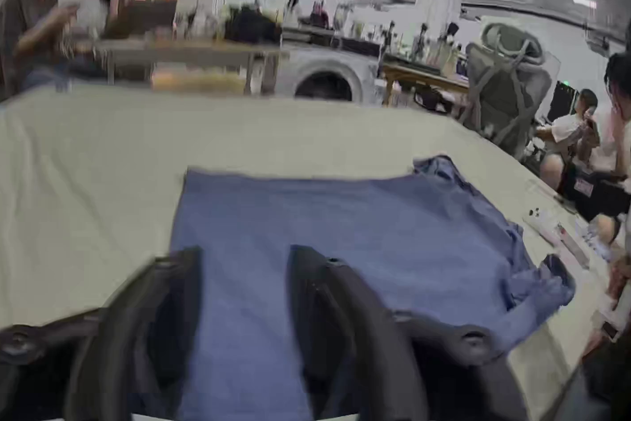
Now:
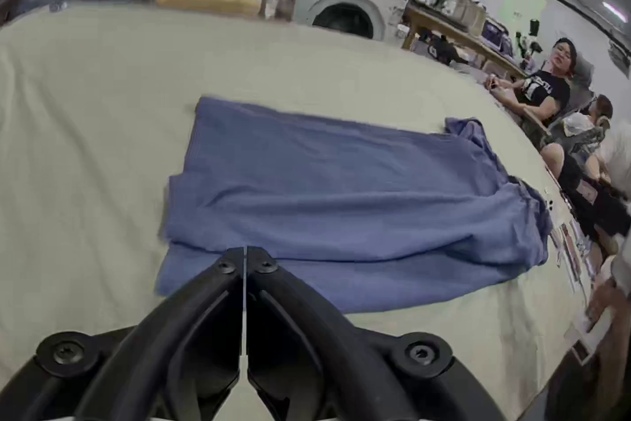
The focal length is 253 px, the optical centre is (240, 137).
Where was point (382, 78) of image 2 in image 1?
[355, 136]
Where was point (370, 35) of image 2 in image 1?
[349, 97]
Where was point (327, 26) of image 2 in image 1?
[308, 95]
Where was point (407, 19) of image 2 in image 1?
[383, 75]
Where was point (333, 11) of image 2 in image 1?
[315, 79]
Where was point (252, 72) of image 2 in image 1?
[233, 146]
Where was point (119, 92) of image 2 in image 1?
[122, 166]
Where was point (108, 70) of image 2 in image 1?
[112, 148]
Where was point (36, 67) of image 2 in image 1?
[49, 141]
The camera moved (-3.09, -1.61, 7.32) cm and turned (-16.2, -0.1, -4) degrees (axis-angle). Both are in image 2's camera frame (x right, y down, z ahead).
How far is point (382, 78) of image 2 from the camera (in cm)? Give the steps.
In image 1: (355, 136)
Lens distortion: too large to triangulate
Depth ≈ 57.0 cm
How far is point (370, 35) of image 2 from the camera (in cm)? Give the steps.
In image 1: (349, 97)
Lens distortion: too large to triangulate
Depth ≈ 117.4 cm
